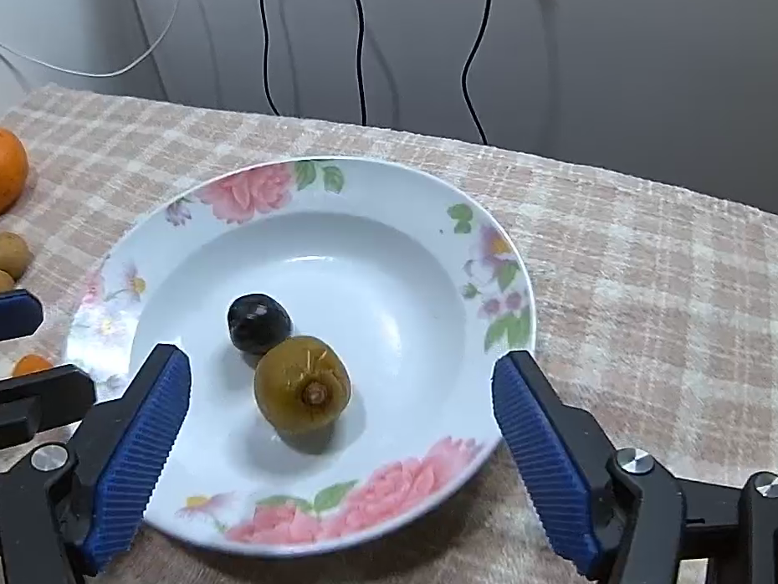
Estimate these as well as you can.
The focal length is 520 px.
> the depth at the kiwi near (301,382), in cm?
15.5 cm
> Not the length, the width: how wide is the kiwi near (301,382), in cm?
3.1 cm
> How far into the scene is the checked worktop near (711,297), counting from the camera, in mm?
188 mm
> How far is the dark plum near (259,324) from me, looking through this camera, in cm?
18.9 cm
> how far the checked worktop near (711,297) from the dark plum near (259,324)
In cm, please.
19.9 cm
